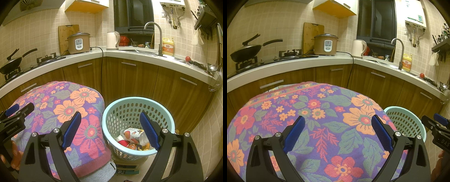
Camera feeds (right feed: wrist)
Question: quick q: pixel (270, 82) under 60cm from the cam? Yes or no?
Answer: Yes.

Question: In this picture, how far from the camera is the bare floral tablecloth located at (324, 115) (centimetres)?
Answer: The depth is 24cm.

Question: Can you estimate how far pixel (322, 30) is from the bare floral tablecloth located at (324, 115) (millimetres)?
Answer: My estimate is 1180mm.

